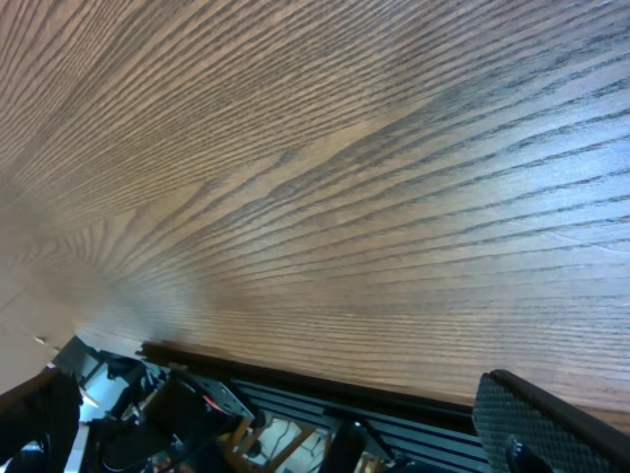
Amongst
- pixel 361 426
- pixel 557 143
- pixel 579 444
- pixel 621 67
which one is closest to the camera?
pixel 579 444

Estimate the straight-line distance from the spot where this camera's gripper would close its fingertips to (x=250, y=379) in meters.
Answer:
0.36

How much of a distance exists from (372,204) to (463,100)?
6.7cm

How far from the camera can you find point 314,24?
0.16 m

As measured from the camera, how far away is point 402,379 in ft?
0.99

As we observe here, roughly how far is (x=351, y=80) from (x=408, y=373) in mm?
206

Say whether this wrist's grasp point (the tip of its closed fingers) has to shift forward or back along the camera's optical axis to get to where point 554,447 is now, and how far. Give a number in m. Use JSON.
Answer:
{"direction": "back", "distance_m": 0.021}

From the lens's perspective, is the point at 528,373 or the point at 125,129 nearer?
the point at 528,373

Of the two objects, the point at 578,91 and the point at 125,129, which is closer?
the point at 578,91

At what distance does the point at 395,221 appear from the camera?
0.673 ft

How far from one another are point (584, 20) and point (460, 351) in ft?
0.58

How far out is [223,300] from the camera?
365 millimetres

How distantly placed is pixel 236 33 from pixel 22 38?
175 mm

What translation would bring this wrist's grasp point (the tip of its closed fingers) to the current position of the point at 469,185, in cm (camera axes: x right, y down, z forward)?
(6.9, -5.4, 7.8)

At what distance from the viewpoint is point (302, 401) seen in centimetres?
38.6

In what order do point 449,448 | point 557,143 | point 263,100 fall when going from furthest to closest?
point 449,448, point 263,100, point 557,143

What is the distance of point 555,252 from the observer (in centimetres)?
17.5

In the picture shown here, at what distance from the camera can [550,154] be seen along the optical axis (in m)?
0.15

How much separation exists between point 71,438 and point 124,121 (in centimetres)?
21.7

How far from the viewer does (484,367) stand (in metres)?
0.25

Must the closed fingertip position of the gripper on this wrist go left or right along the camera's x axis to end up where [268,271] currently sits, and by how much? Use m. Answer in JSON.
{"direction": "left", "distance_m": 0.024}

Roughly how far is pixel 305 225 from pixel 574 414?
17.7 cm

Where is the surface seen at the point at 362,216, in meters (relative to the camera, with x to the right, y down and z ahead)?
(0.023, -0.010, 0.213)

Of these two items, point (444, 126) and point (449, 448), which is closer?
point (444, 126)

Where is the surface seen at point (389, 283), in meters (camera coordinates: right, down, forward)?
(0.040, 0.026, 0.238)

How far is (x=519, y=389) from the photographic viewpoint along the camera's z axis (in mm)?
84

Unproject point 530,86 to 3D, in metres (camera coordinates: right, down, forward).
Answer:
(0.067, -0.047, 0.138)
